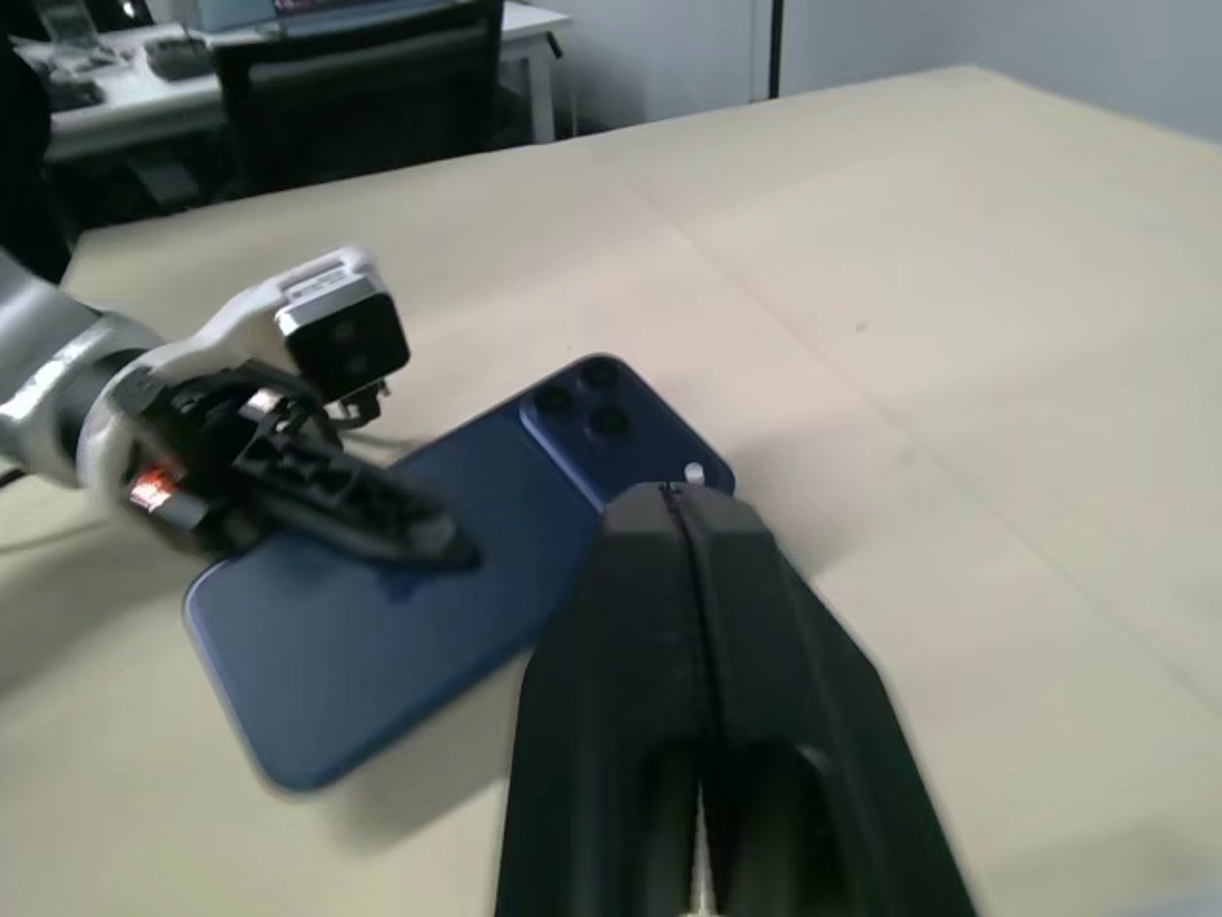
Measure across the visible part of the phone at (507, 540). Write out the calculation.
Physical size: about 15.1 cm
Edge pixels: (223, 702), (696, 434)
Apparent size = sqrt((696 - 223)^2 + (702 - 434)^2) = 544 px
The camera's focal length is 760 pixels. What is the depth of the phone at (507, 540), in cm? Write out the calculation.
Distance = focal length * physical size / apparent size = 760 * 15.1 / 544 = 21.1 cm
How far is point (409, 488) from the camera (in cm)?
21.1
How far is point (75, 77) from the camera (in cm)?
103.6
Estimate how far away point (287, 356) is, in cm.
24.1
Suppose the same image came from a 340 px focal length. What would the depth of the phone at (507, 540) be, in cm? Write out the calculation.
Distance = focal length * physical size / apparent size = 340 * 15.1 / 544 = 9.4 cm
